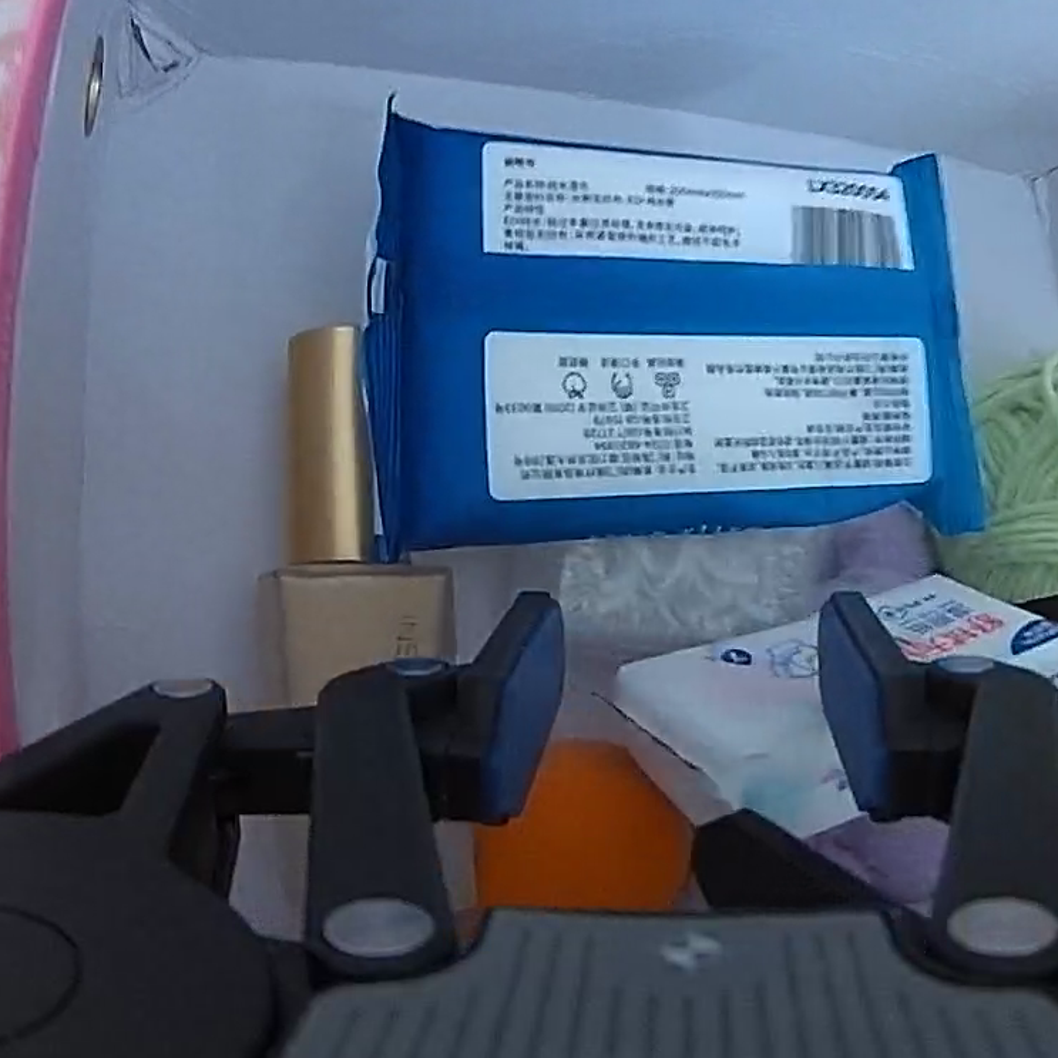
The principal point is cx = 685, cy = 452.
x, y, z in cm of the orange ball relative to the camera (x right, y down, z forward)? [-1.6, 8.6, 18.2]
